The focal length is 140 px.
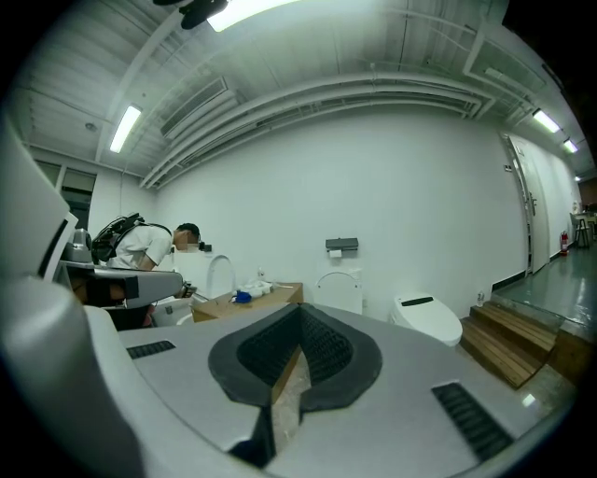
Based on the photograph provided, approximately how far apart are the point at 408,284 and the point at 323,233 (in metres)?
0.96

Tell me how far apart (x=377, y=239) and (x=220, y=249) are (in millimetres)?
1850

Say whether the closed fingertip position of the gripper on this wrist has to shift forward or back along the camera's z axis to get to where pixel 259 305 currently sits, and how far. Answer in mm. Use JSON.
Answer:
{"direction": "forward", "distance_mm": 797}

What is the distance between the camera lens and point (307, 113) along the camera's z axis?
138.4 cm

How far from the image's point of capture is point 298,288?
4.094ft

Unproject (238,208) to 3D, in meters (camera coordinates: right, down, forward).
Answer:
(-0.759, -0.321, 1.659)

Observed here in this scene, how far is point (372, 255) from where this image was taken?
1.22 metres

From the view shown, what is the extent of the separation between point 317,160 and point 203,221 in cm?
177.6

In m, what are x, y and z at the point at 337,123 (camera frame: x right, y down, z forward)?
(0.429, -1.263, 1.342)

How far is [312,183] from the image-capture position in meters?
1.40

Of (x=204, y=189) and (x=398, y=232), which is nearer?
(x=398, y=232)

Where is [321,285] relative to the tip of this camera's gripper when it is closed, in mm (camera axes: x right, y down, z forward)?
(177, 342, 950)

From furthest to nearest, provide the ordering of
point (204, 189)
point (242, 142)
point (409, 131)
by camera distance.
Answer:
point (204, 189)
point (242, 142)
point (409, 131)

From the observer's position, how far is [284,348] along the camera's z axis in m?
0.09

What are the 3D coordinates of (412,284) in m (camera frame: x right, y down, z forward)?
(1.075, 0.473, 1.091)

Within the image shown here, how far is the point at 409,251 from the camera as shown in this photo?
1.12 m

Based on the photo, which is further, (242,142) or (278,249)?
(242,142)

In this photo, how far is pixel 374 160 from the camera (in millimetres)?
1224

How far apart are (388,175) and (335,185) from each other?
0.54 metres

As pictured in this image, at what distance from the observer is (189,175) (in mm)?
2052

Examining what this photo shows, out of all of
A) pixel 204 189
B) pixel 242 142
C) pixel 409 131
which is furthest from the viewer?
pixel 204 189

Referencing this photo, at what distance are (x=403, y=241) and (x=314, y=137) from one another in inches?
56.19

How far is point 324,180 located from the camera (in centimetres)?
136.4

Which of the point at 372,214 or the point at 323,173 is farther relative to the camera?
the point at 323,173

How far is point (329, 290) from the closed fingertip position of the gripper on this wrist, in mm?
1026

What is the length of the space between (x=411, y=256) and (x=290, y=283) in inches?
47.88

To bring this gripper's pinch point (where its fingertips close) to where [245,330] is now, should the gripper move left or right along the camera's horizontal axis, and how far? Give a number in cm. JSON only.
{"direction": "left", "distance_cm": 2.3}
